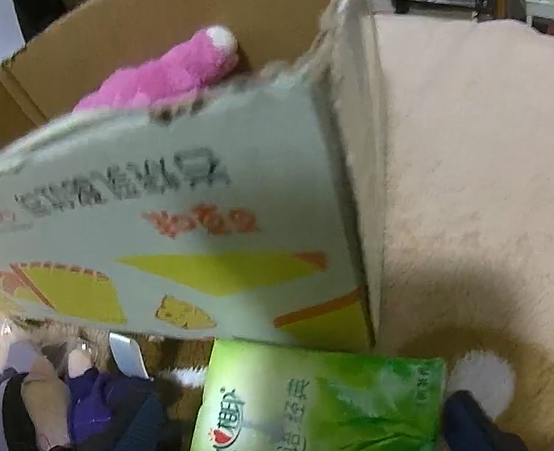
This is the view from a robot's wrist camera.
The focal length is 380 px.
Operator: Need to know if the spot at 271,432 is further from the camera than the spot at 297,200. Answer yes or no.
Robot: yes
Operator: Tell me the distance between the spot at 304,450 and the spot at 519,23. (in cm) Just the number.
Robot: 36.8
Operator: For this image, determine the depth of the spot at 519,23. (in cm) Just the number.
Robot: 25.8
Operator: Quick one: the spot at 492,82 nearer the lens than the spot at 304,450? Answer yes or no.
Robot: no
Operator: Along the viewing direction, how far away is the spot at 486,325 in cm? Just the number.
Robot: 12.6
